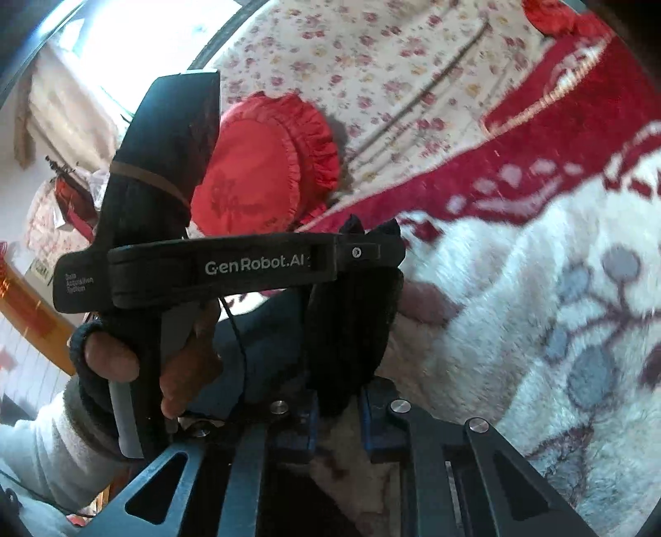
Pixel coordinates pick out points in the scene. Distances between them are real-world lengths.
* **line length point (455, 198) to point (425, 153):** 261mm.
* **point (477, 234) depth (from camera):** 148mm.
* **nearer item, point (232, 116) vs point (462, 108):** Point (462, 108).
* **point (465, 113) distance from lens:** 302mm.
